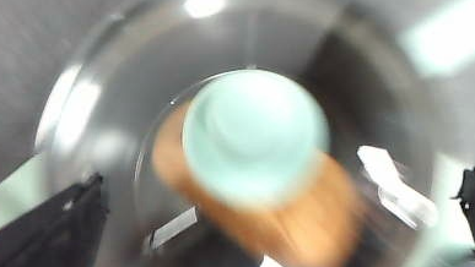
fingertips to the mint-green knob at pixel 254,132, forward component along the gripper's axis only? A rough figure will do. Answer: 50 millimetres
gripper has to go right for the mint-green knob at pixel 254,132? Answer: No
